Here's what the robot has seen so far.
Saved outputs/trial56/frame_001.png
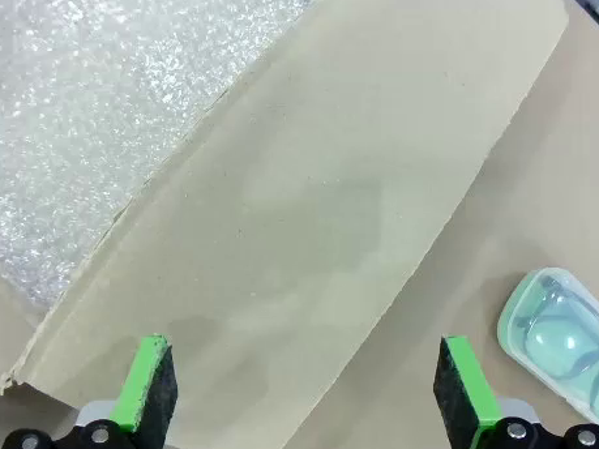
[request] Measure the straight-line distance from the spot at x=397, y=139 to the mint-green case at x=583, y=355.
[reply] 7 inches.
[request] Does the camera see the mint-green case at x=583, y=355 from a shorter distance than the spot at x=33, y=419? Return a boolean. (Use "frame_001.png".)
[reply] False
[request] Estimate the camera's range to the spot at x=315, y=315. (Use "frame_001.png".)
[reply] 8 inches.
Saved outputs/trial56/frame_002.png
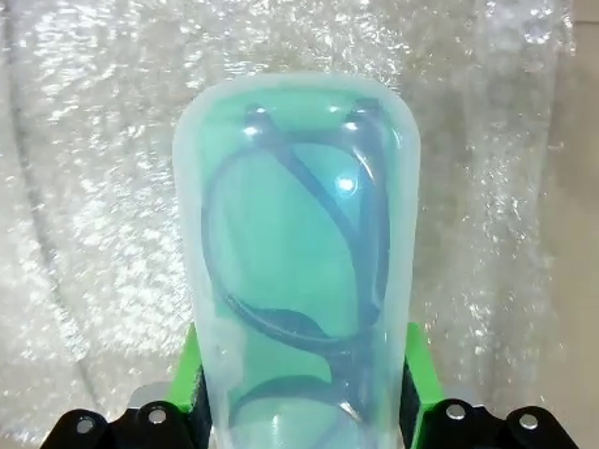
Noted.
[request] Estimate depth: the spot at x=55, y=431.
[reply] 3 inches.
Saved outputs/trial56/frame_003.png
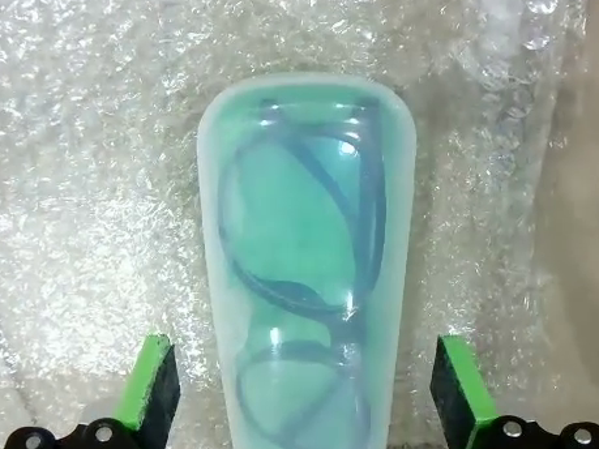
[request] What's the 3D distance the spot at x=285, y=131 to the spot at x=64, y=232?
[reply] 4 inches.
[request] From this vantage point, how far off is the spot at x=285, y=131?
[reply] 5 inches.
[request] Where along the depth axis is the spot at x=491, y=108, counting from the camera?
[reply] 5 inches.
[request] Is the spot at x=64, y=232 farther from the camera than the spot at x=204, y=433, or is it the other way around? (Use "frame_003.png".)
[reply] The spot at x=204, y=433.
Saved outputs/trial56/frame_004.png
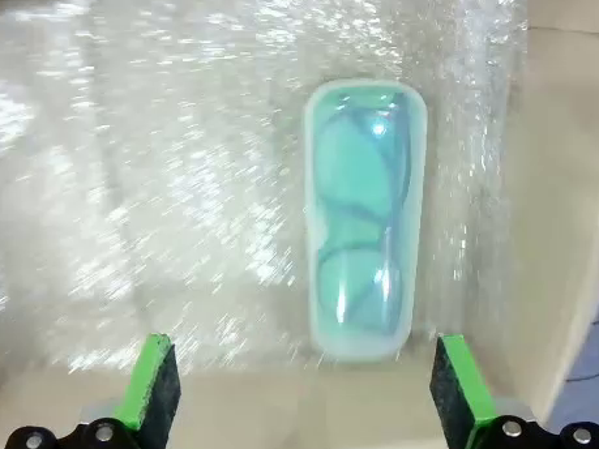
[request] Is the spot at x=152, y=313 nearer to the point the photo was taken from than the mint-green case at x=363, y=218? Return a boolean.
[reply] False
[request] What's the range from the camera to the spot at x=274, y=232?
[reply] 10 inches.
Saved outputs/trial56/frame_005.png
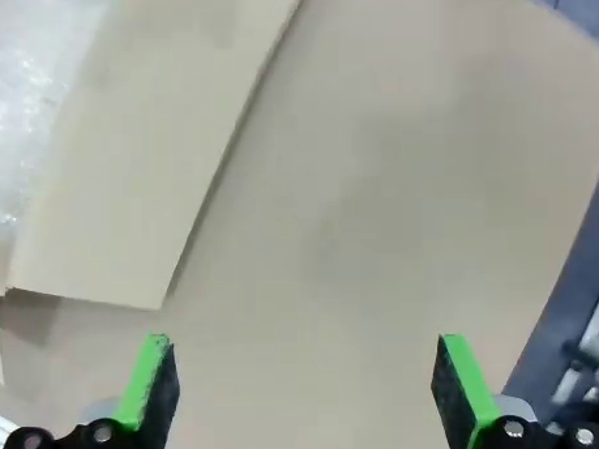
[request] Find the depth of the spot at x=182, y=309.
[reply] 16 inches.
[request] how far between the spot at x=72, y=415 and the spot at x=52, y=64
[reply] 13 inches.
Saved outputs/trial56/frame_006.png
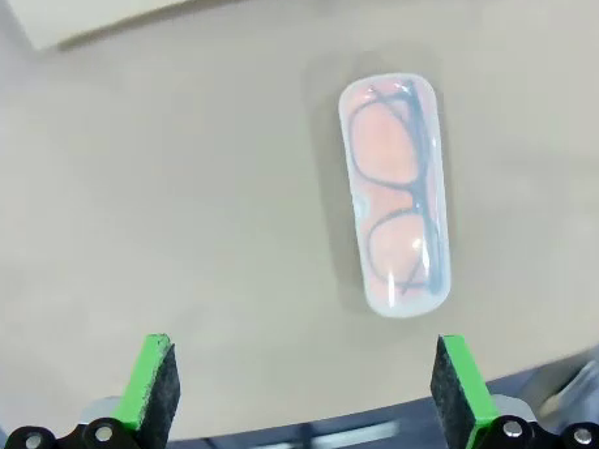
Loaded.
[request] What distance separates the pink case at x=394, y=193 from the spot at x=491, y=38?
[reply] 5 inches.
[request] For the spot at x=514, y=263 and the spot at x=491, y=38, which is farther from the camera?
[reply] The spot at x=514, y=263.
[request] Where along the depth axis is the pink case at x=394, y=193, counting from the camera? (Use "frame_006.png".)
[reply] 12 inches.
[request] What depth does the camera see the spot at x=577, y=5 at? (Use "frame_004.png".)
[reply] 6 inches.
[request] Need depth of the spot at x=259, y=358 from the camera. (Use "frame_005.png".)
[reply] 16 inches.
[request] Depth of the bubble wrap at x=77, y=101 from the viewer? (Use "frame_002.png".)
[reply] 7 inches.
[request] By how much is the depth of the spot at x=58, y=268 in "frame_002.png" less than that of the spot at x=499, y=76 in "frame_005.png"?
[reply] 7 inches.
